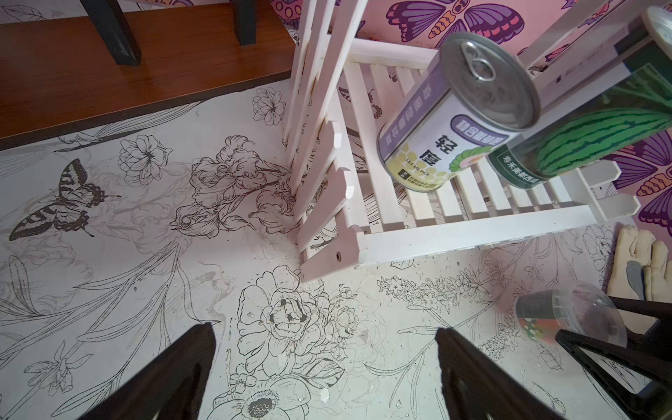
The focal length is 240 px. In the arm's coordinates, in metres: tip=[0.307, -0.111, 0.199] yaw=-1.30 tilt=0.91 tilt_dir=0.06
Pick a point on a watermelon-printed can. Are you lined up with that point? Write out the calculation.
Watermelon-printed can: at (533, 162)
Going straight down, the gripper lands at: (280, 324)
Gap right in the picture ≈ 0.202 m
Gap up in the picture ≈ 0.127 m
Picture right, in the arm's axes = (cos(yaw), sin(yaw)) = (cos(-1.30), sin(-1.30)) = (0.267, -0.964)
Picture up, in the arm's axes = (-sin(yaw), cos(yaw)) = (0.964, 0.267)
Move = gap right · picture right + gap up · picture up = 0.202 · (0.267, -0.964) + 0.127 · (0.964, 0.267) = (0.176, -0.161) m
Goal = tip + move = (0.307, -0.111) + (0.176, -0.161) = (0.483, -0.272) m
Length of the move = √(0.176² + (-0.161)²) = 0.239 m
Lined up (within 0.02 m)? 0.239 ≥ 0.02, so no
